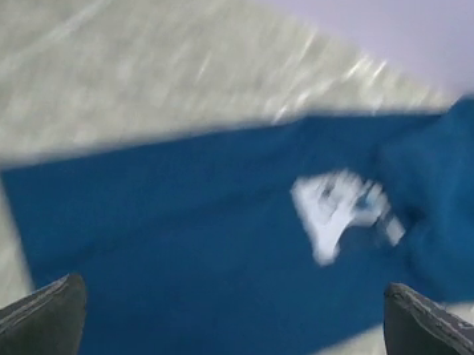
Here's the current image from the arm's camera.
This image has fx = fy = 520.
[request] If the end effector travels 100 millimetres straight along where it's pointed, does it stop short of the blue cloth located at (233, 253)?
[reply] yes
